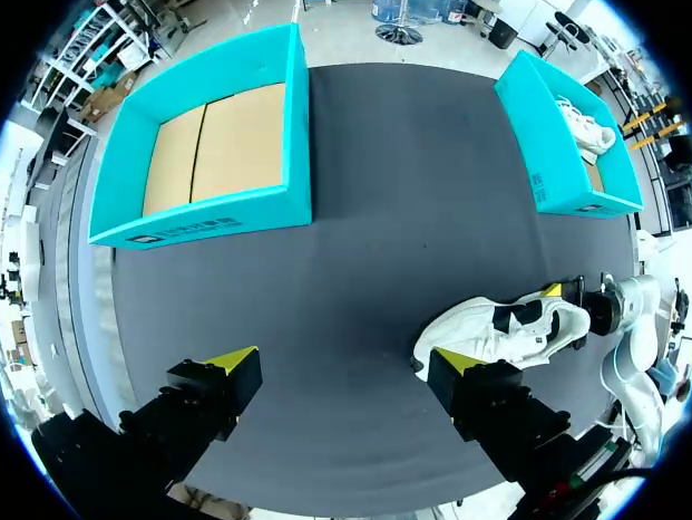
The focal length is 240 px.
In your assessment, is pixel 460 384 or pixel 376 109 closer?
pixel 460 384

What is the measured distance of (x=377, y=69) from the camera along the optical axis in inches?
13.39

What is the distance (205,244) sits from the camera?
0.332 m

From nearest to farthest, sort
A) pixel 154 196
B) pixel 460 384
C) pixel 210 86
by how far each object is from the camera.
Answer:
pixel 460 384 < pixel 210 86 < pixel 154 196

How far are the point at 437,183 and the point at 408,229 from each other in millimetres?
89

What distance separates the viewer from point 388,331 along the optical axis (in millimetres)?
318

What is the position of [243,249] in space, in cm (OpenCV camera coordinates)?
(-15.3, -1.6, 32.9)

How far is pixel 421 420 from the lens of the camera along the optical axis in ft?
1.009

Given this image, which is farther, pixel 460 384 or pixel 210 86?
pixel 210 86

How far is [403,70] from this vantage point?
0.339 m

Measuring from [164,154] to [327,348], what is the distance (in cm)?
49.0

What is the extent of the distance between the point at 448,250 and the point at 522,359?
195 millimetres

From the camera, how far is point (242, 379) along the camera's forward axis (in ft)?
0.276

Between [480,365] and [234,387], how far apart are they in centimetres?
9.6

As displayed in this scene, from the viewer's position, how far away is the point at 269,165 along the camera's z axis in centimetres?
33.2

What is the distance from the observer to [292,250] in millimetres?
327

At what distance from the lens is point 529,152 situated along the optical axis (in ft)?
0.986

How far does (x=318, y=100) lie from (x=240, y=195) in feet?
0.865

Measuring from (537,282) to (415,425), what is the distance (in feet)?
1.062

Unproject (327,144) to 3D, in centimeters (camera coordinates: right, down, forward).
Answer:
(-2.9, -17.8, 33.2)

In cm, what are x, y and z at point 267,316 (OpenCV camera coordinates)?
(-11.4, 8.2, 32.4)

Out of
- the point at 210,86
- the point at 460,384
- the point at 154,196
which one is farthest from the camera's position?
the point at 154,196
